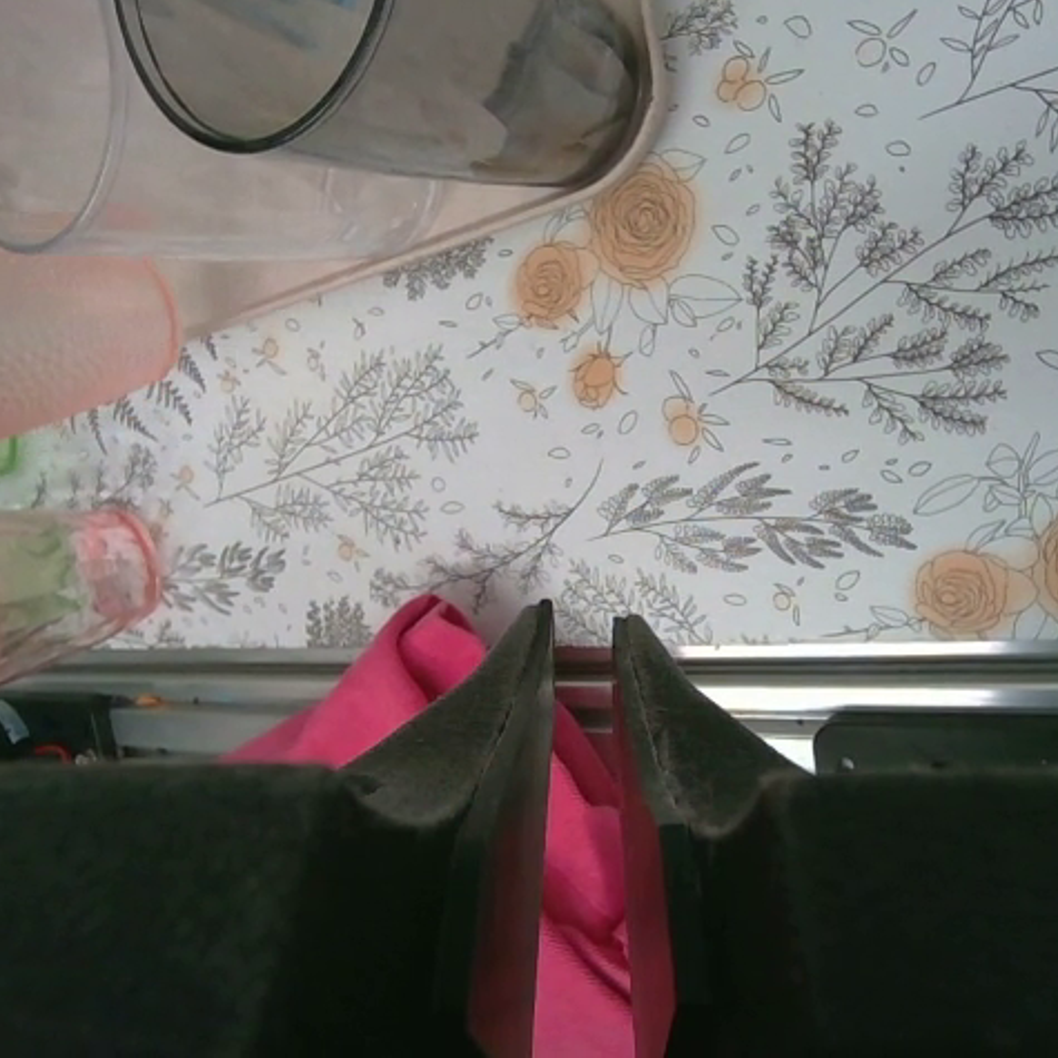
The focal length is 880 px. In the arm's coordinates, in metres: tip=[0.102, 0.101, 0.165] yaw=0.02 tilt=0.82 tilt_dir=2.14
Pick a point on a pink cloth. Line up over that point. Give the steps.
Pink cloth: pixel (422, 655)
Going straight down, the gripper lands at: (826, 498)
Error right in the image ≈ -0.134 m
Error up in the image ≈ -0.064 m
Image right, in the arm's axes = (cos(yaw), sin(yaw)) = (cos(0.02), sin(0.02)) = (1.000, 0.020)
Image up, in the arm's axes = (-sin(yaw), cos(yaw)) = (-0.020, 1.000)
Move = error right × image right + error up × image up = -0.134 × (1.000, 0.020) + (-0.064) × (-0.020, 1.000) = (-0.133, -0.067) m
Target = tip + move = (0.102, 0.101) + (-0.133, -0.067) = (-0.031, 0.034) m
Distance to move = √((-0.133)² + (-0.067)²) = 0.149 m
Lined up already (within 0.02 m)? 0.149 ≥ 0.02, so no
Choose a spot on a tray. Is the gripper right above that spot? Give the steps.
Tray: pixel (219, 295)
Going straight down, the gripper lands at: (826, 498)
Error right in the image ≈ -0.276 m
Error up in the image ≈ 0.072 m
Image right, in the arm's axes = (cos(yaw), sin(yaw)) = (cos(0.02), sin(0.02)) = (1.000, 0.020)
Image up, in the arm's axes = (-sin(yaw), cos(yaw)) = (-0.020, 1.000)
Move = error right × image right + error up × image up = -0.276 × (1.000, 0.020) + 0.072 × (-0.020, 1.000) = (-0.277, 0.066) m
Target = tip + move = (0.102, 0.101) + (-0.277, 0.066) = (-0.175, 0.167) m
Distance to move = √((-0.277)² + 0.066²) = 0.285 m
Lined up (within 0.02 m)? 0.285 ≥ 0.02, so no
